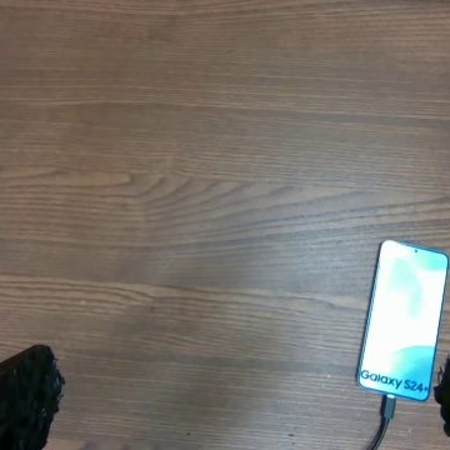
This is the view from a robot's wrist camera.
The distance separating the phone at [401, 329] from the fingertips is 38 centimeters.
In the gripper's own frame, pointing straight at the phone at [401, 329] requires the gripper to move down.
